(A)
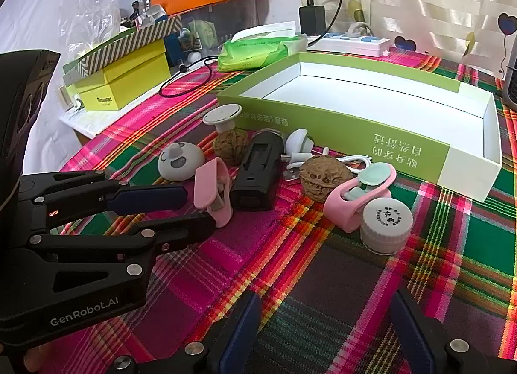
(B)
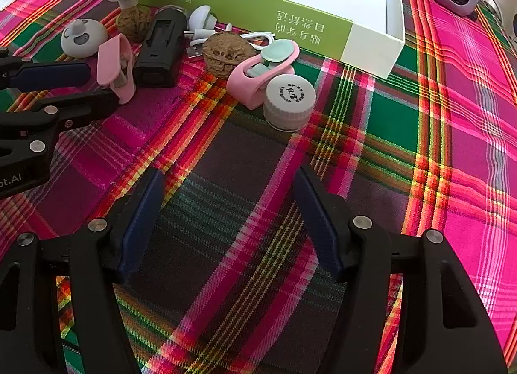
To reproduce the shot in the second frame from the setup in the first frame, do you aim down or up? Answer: down
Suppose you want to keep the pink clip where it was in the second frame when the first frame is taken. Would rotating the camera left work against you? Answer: yes
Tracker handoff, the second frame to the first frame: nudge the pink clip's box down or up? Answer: down
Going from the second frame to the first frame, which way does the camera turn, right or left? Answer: left
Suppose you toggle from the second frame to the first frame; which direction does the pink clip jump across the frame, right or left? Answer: right
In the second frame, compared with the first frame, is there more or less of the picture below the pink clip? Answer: more
